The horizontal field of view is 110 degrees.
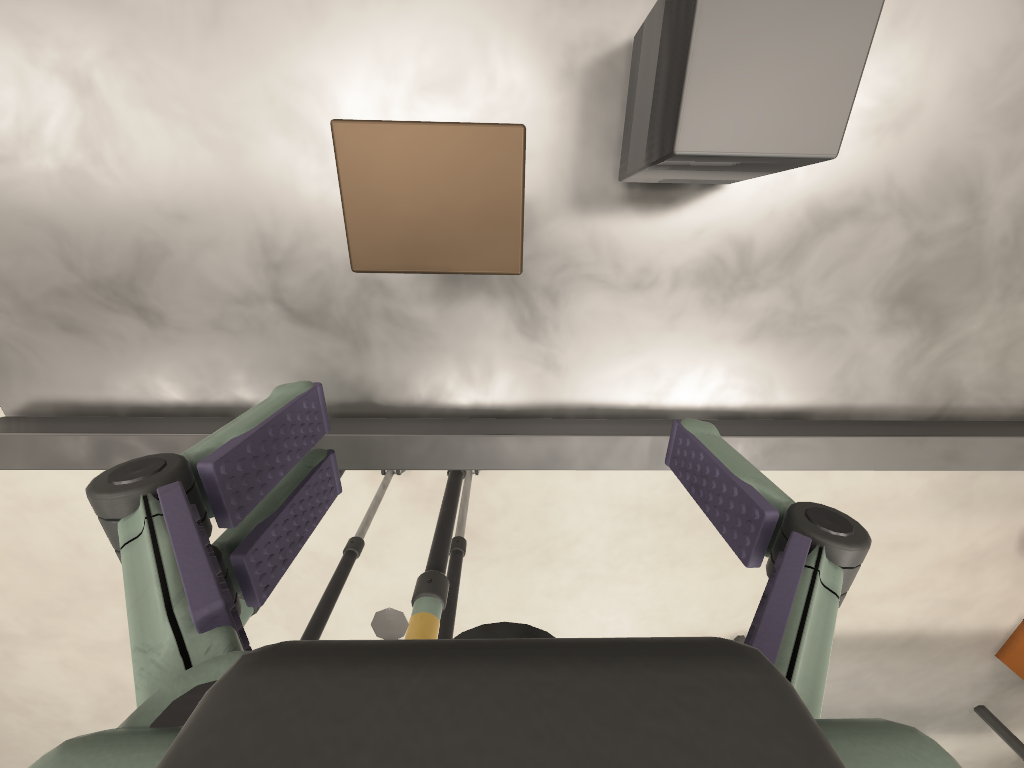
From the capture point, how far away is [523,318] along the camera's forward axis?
0.945 feet

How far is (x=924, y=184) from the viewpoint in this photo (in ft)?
0.847

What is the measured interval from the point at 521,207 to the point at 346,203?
76mm

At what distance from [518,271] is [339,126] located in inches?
3.62

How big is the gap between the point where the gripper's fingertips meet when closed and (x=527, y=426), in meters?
0.177

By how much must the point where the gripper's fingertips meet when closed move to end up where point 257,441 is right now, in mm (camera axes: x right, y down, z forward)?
(-60, -6, -40)

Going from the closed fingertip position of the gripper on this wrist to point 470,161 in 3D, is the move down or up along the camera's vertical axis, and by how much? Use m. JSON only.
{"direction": "up", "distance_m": 0.114}

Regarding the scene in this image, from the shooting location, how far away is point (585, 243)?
0.880 feet

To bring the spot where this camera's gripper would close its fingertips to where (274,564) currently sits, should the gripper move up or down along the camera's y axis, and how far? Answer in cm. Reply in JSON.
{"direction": "down", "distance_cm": 2.9}

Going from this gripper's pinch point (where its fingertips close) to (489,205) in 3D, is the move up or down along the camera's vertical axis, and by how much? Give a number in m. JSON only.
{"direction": "up", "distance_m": 0.098}

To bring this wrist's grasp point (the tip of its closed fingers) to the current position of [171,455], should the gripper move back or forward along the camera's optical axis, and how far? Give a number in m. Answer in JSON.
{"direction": "back", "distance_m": 0.053}

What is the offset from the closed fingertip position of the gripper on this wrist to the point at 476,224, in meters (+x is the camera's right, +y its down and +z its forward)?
(-0.012, -0.091, 0.030)

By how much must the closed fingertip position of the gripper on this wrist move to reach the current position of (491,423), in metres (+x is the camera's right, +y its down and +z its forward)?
(-0.014, 0.014, 0.179)

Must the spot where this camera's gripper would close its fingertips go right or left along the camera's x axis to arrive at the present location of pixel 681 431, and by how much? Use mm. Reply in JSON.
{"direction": "right", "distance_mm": 61}

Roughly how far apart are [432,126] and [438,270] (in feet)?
0.184

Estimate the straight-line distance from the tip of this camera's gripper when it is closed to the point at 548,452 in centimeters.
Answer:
17.6

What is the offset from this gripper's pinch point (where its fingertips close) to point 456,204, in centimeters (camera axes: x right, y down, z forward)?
(-2.1, -9.8, 2.7)

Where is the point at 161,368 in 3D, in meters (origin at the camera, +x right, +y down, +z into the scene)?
(-0.287, -0.013, 0.297)

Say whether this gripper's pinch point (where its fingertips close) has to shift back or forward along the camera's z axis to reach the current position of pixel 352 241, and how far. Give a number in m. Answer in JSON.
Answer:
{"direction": "forward", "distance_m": 0.032}

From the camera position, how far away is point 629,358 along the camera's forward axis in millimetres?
303
